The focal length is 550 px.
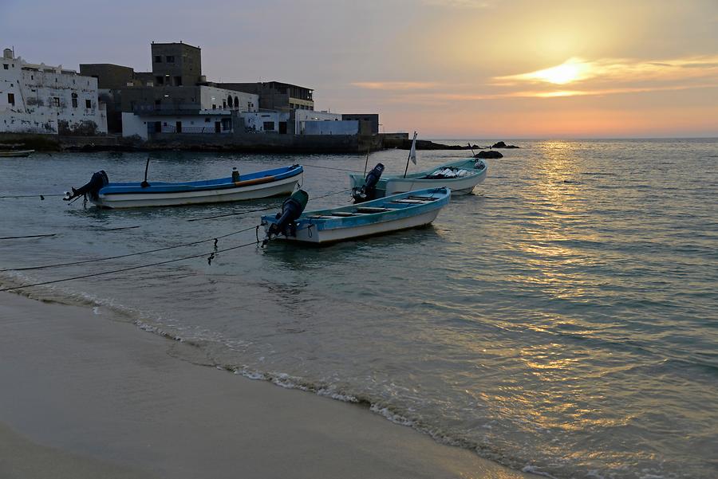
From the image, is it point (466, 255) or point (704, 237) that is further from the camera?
point (704, 237)

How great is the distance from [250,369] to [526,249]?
11444 millimetres

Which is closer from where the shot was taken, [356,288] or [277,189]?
[356,288]

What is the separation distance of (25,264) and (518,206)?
22405mm

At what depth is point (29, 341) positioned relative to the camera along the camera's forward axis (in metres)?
7.71

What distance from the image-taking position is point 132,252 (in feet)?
49.5

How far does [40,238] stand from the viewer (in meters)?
16.9

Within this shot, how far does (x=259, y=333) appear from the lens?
838cm

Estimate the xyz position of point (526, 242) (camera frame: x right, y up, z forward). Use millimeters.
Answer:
(5304, -101, 17578)

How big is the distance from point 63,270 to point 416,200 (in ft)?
38.5

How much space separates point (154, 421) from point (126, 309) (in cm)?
455

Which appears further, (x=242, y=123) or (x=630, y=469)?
(x=242, y=123)

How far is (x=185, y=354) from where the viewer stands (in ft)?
24.4

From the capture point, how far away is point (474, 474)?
15.6ft

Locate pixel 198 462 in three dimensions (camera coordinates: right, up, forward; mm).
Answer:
(-1376, -1912, 4742)

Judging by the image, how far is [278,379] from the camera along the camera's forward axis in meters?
6.64

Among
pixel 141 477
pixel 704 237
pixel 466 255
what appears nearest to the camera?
pixel 141 477

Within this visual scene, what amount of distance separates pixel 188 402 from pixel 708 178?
161 ft

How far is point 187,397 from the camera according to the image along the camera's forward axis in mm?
6066

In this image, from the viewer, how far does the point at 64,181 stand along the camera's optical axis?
37.6 metres

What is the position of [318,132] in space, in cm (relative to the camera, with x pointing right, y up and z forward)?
(-575, 1526, 7906)

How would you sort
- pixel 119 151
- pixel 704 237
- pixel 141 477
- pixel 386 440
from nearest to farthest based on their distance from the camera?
pixel 141 477, pixel 386 440, pixel 704 237, pixel 119 151

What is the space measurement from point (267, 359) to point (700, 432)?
5.01 m
